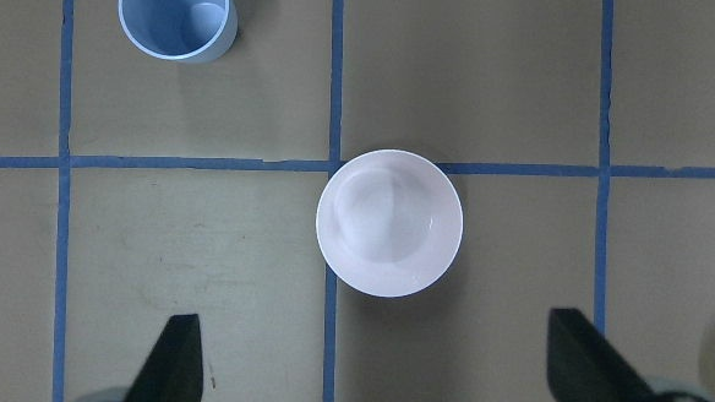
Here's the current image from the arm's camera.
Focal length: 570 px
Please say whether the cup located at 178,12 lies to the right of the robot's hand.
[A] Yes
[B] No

[B]

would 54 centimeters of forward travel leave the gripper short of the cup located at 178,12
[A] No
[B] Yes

[A]

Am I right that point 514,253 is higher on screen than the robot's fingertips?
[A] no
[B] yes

[B]

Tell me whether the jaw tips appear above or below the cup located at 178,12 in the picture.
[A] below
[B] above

[A]

